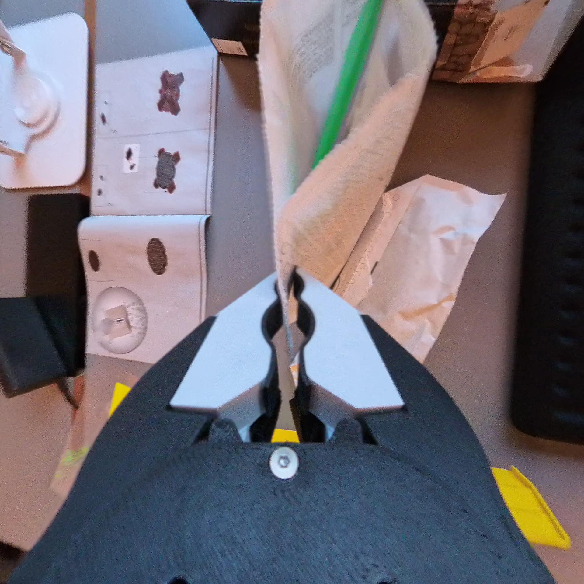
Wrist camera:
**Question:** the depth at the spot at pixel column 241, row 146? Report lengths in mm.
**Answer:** 282 mm, roughly.

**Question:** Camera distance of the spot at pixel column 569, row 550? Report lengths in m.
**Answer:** I'd say 0.221 m.

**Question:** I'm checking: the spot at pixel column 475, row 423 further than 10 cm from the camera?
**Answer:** yes

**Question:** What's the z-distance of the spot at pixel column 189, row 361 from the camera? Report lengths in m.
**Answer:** 0.077 m.

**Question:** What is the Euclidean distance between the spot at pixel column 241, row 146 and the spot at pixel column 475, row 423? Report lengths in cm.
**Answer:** Roughly 37.8 cm in a straight line.

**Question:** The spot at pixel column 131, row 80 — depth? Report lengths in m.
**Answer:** 0.313 m or so.

